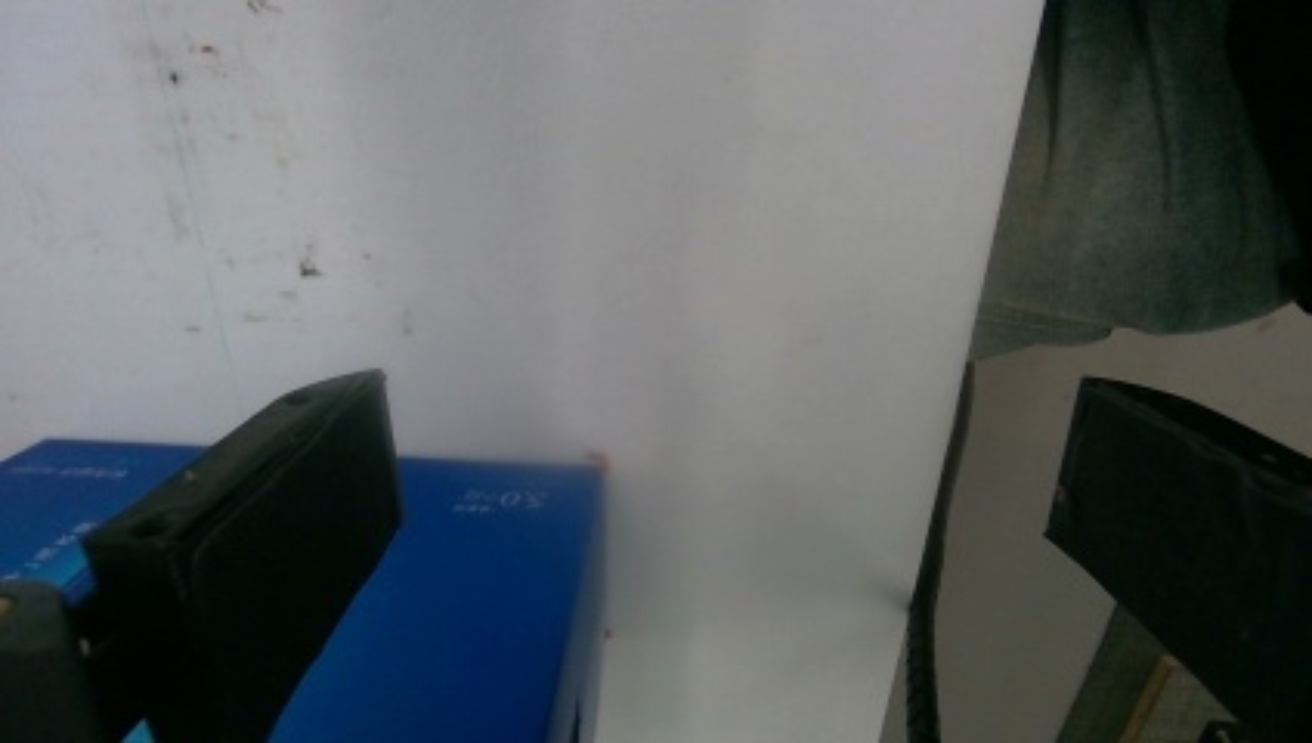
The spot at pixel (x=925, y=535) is 0.0 centimeters above the work surface.
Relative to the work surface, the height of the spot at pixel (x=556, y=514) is 3.7 centimeters.
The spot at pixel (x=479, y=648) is 10.1 centimeters above the work surface.
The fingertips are 14.7 centimeters off the work surface.
